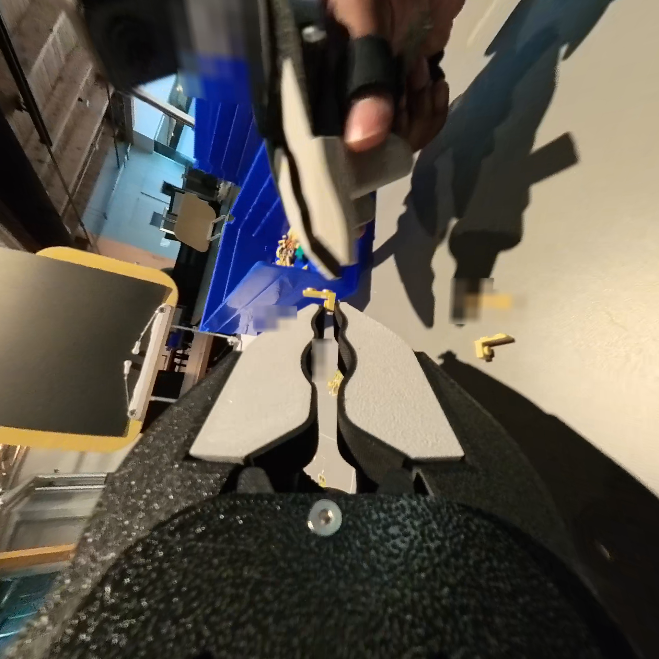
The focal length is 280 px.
Is the point at (362, 251) at a shallower depth than the point at (435, 467)?
=> Nope
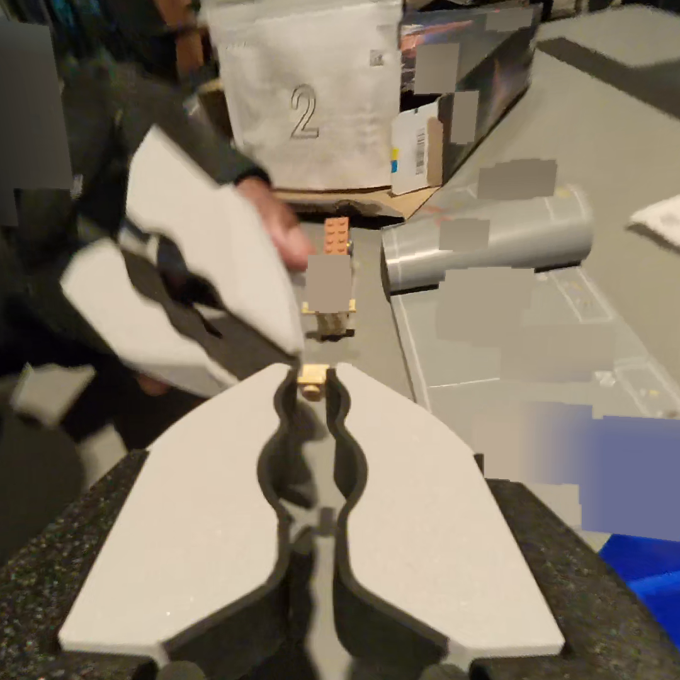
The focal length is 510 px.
Is the point at (52, 283) at a shallower depth than the point at (575, 65)?
=> Yep
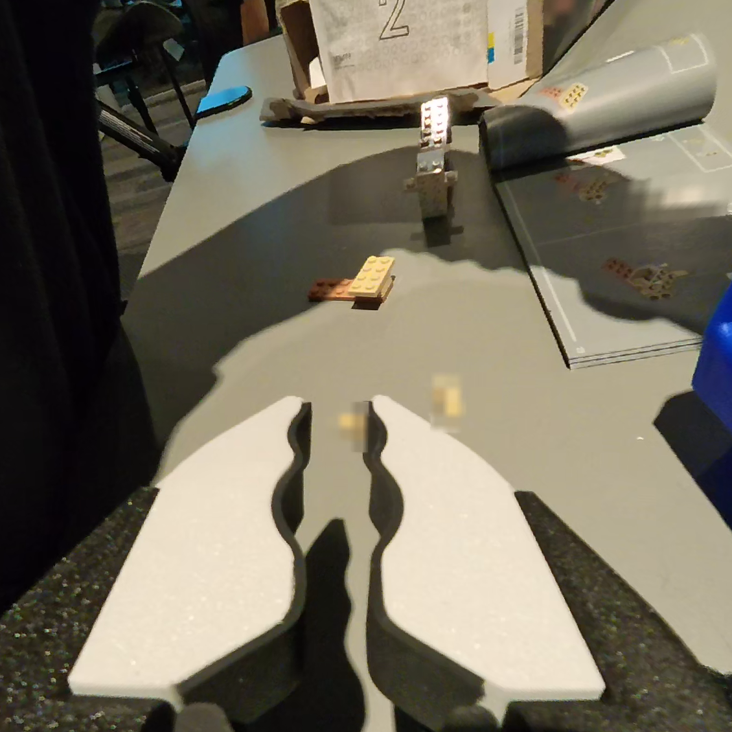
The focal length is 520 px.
Is the point at (238, 290) at a shallower depth than the point at (672, 670)?
=> Nope
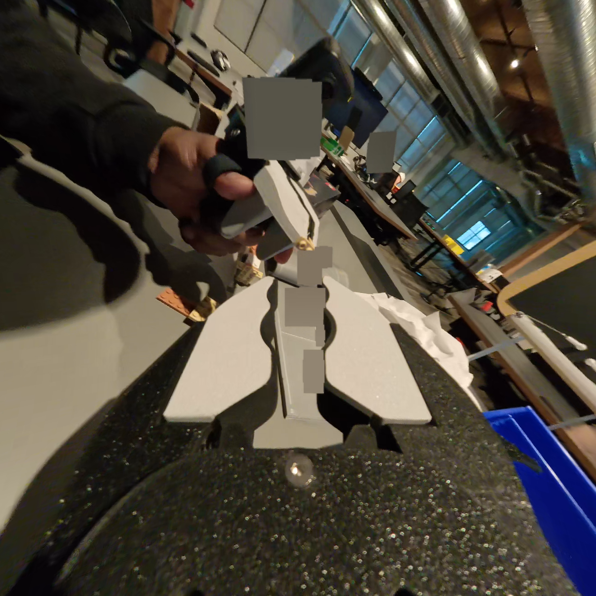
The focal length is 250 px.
Is the point at (120, 199) at a shallower depth than the point at (137, 131)?
=> Nope
